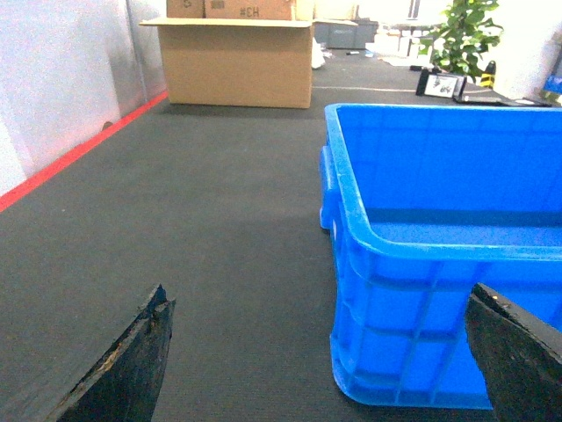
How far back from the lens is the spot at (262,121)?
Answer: 100.5cm.
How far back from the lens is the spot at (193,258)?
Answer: 46.6cm.
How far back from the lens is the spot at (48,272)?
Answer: 44.1cm.
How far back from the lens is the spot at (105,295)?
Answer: 40.7cm.
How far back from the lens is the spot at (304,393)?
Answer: 30.9cm.
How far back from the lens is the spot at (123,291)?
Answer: 41.1cm.
